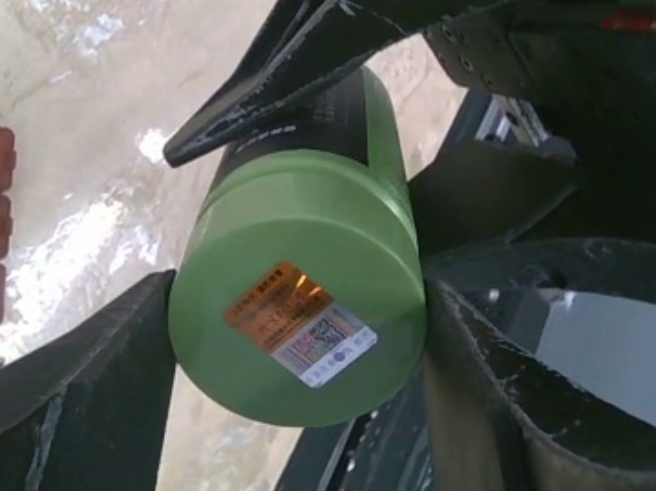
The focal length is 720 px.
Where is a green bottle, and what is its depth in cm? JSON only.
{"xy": [298, 309], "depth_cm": 13.2}
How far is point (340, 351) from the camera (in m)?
0.135
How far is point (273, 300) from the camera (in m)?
0.131
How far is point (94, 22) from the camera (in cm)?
35.3
